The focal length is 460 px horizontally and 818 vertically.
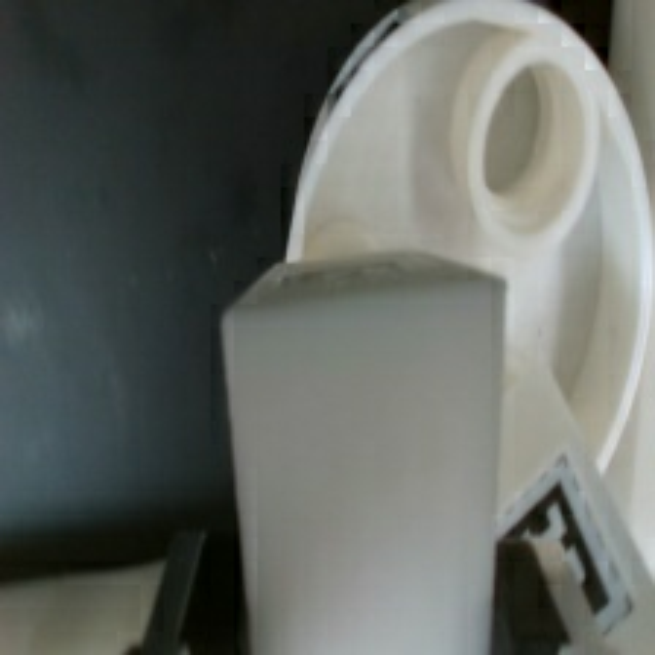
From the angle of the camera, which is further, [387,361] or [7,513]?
[7,513]

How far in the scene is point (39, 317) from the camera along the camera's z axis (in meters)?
0.160

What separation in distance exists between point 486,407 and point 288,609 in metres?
0.037

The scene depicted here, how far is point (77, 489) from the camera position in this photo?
176 millimetres

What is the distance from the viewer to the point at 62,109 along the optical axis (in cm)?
14.4

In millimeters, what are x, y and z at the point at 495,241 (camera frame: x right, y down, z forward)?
(43, -12, 121)

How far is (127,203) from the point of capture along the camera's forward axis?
0.151m

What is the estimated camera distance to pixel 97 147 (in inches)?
5.77

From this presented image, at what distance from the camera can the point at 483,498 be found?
75 millimetres

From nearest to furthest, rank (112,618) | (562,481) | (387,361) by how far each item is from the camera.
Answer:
1. (387,361)
2. (562,481)
3. (112,618)

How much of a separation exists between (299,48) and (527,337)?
0.088 metres

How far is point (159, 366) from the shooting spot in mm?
164

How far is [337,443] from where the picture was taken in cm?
7.2

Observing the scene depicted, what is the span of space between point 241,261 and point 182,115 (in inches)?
1.23

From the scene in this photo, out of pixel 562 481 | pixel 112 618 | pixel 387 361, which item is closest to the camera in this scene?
pixel 387 361

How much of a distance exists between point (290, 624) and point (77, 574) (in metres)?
0.140

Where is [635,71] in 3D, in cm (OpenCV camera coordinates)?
(8.3, -3.9, 12.7)

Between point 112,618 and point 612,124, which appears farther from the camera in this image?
point 112,618

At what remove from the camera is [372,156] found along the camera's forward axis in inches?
5.36

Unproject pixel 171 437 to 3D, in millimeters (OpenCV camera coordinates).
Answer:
(-59, 24, 171)

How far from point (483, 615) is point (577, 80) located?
0.251 ft

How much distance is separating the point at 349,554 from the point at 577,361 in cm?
10.8

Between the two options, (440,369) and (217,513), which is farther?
(217,513)
